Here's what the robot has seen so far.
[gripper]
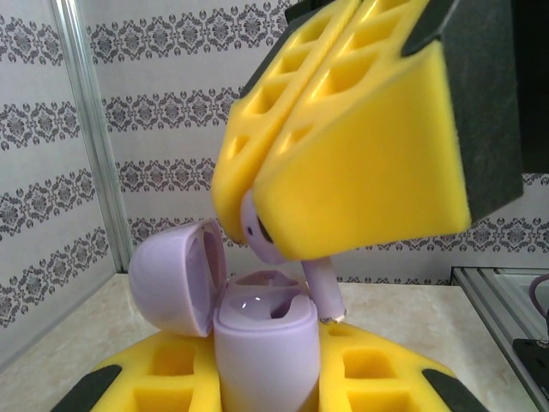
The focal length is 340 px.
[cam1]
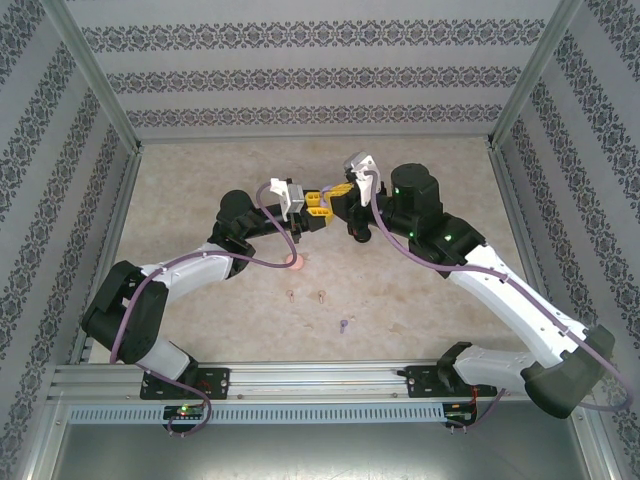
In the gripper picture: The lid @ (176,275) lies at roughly 6.9cm from the camera.
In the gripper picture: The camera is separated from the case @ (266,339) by 6.4cm.
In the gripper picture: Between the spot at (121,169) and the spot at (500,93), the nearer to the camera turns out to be the spot at (500,93).
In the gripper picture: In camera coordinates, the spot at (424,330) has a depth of 51.1cm.
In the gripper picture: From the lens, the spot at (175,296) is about 6.9cm away.
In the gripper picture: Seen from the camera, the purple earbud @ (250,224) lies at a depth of 6.4cm.
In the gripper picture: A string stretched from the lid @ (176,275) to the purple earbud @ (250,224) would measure 1.9cm.
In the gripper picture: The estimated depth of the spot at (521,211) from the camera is 61.1cm.
